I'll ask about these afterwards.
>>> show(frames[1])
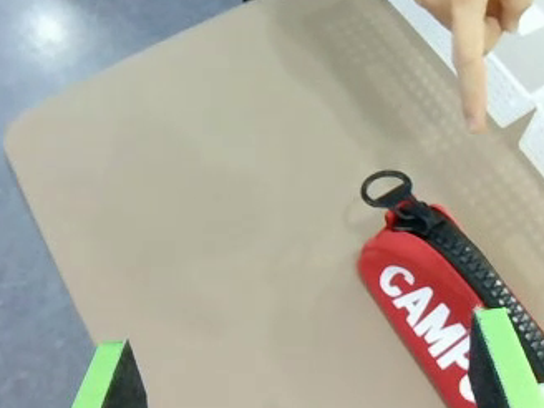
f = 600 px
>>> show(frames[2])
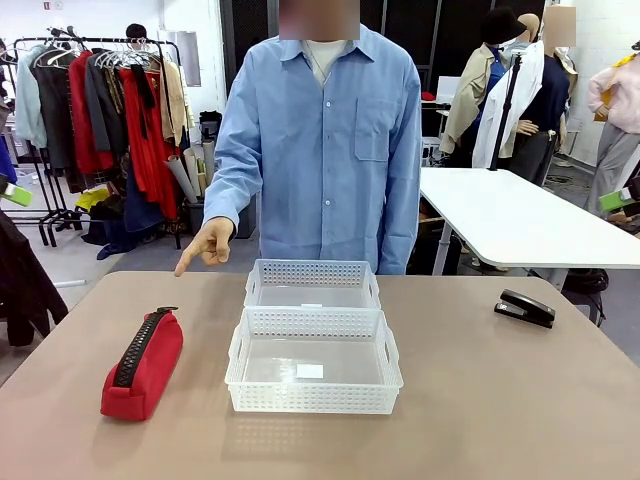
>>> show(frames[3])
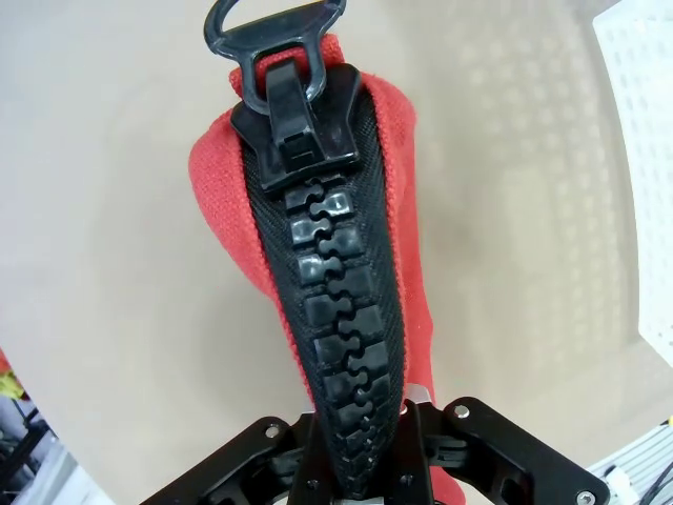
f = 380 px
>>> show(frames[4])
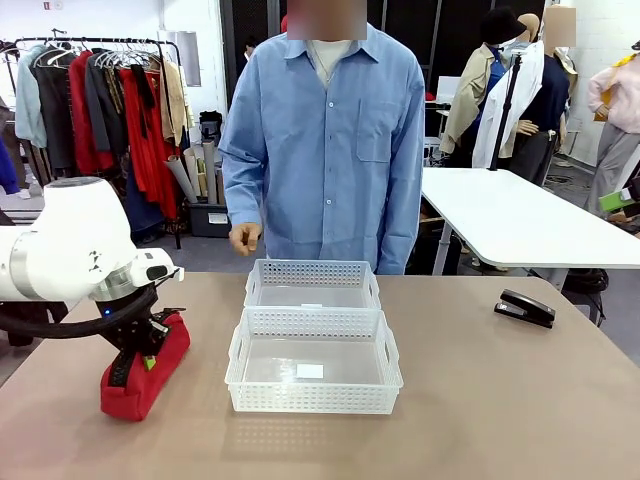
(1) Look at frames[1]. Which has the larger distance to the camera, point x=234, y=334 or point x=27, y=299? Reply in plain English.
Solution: That's point x=27, y=299.
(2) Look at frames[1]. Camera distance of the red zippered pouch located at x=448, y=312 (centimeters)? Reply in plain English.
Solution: About 44.3 centimeters.
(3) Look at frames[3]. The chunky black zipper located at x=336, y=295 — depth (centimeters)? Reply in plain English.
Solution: It's 7.8 centimeters away.
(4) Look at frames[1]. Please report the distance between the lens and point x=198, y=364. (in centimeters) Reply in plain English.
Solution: Around 46.7 centimeters.
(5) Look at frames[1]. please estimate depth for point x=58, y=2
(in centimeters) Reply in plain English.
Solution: Maybe 176.0 centimeters.
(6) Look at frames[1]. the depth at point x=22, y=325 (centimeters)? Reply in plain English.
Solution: Approximately 134.2 centimeters.
